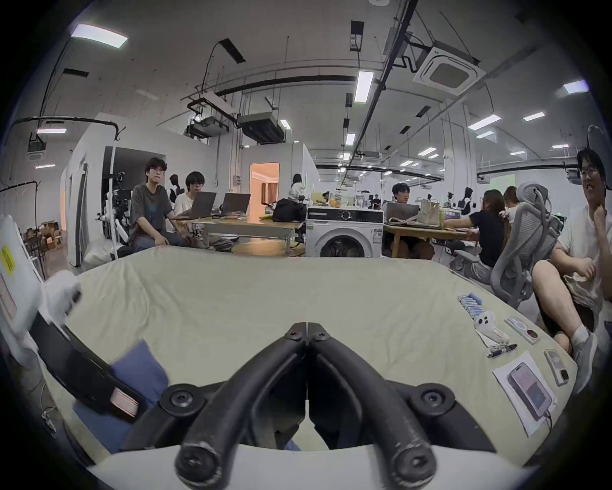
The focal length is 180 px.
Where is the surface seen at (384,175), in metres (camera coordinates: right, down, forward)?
(3.395, -3.006, 6.987)

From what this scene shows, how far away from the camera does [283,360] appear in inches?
2.83

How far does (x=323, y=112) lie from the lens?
5.921 meters

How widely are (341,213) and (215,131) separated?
5950 mm

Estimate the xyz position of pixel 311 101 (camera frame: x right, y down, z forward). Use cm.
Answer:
(21.2, -532.0, 533.0)

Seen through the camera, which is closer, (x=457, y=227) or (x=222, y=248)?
(x=457, y=227)

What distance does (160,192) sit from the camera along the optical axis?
1368mm

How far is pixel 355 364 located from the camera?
0.217 feet

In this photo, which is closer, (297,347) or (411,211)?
(297,347)

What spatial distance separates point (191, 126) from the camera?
4161 mm

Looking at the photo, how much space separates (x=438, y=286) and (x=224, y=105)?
206.20 inches

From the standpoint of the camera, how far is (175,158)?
155.73 inches

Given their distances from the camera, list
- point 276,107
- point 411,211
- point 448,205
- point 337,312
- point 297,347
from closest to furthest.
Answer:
1. point 297,347
2. point 337,312
3. point 411,211
4. point 448,205
5. point 276,107

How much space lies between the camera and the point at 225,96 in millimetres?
4427

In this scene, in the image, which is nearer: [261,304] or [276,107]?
[261,304]

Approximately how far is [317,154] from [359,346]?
8.061 metres

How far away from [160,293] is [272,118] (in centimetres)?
560.5

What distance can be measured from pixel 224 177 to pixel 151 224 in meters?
4.950

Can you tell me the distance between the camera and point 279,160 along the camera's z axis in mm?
5944

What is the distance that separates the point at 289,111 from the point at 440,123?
588.2 centimetres

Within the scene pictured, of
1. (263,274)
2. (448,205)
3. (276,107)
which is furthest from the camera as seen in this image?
(276,107)

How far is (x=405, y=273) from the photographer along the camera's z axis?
0.773m

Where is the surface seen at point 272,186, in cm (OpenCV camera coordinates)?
(-126.1, -222.6, 659.4)
